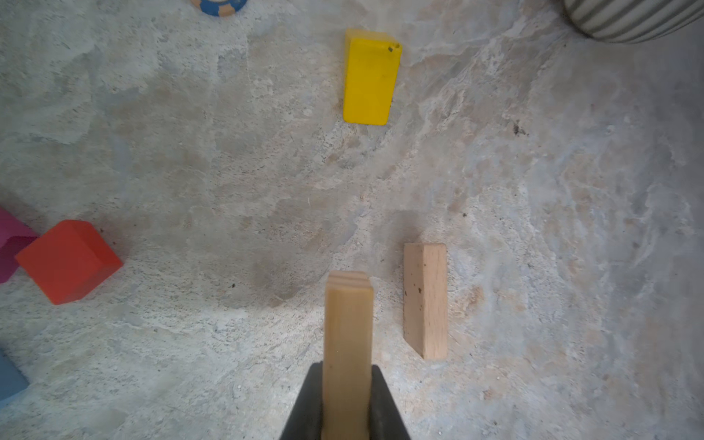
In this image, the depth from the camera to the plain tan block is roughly 13 cm.
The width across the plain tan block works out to 3 cm.
